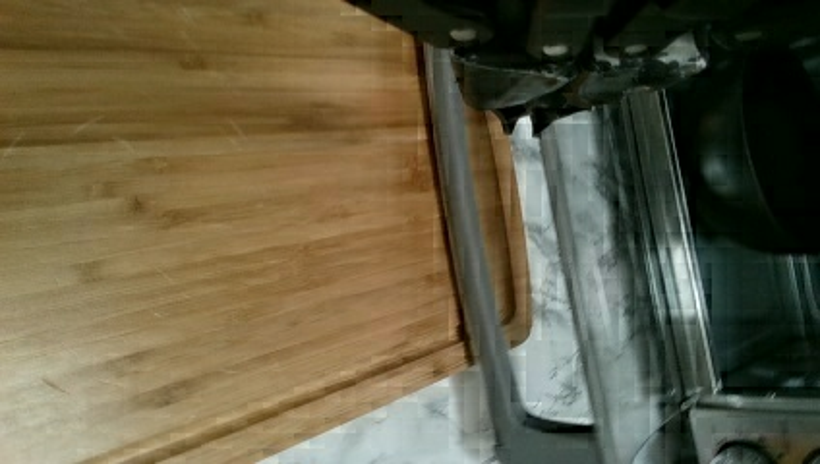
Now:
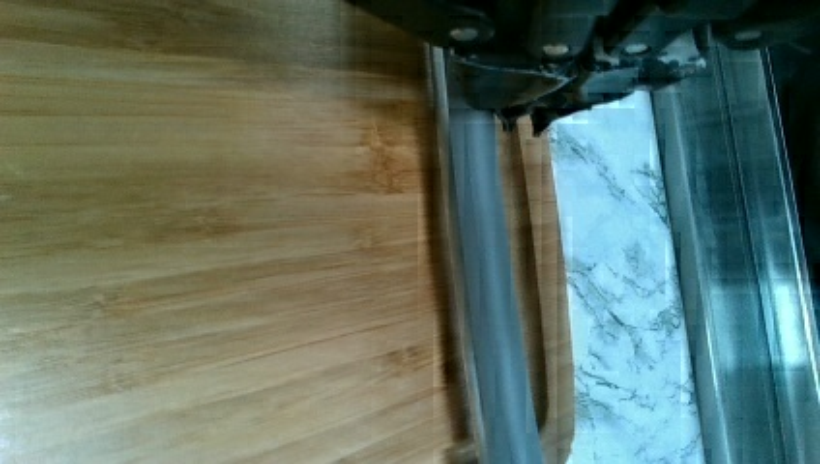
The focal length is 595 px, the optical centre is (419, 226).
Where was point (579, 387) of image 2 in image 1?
[537, 300]
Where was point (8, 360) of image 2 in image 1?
[269, 274]
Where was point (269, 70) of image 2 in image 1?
[360, 133]
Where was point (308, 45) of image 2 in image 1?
[377, 117]
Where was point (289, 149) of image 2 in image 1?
[371, 173]
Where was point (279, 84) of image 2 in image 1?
[365, 140]
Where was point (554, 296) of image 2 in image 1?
[517, 245]
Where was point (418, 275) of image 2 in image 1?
[439, 235]
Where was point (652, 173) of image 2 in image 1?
[594, 163]
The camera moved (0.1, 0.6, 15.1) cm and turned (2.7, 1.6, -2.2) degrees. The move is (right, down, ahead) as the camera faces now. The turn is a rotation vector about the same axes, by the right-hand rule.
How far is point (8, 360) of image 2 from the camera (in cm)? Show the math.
Same point in image 1: (269, 274)
Lens distortion: small
Without the rotation = (269, 274) rotated by (-2.7, -1.6, 2.2) degrees = (248, 297)
Parallax in x = 248 - 8 = 240 px
Pixels from centre = 248 - 419 = -171 px
Depth = (focal length * move right - pixels from centre * move ahead) / parallax = (595 * 0.1 - (-171) * 15.1) / 240 = (59.5 - (-2582.1)) / 240 = 2641.6 / 240 = 11.0 cm
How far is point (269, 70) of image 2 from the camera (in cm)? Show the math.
Same point in image 1: (360, 133)
Lens distortion: small
Without the rotation = (360, 133) rotated by (-2.7, -1.6, 2.2) degrees = (347, 159)
Parallax in y = 159 - 70 = 89 px
Pixels from centre = 159 - 226 = -67 px
Depth = (focal length * move down - pixels from centre * move ahead) / parallax = (595 * 0.6 - (-67) * 15.1) / 89 = (357 - (-1011.7)) / 89 = 1368.7 / 89 = 15.4 cm
